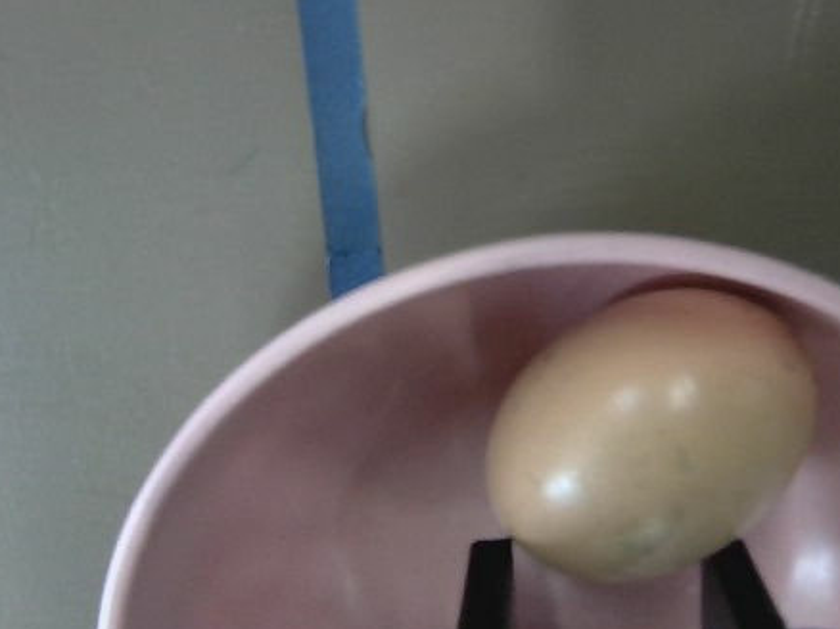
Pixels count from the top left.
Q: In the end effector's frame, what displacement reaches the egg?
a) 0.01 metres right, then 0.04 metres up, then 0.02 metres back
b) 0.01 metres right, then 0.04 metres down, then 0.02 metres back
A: a
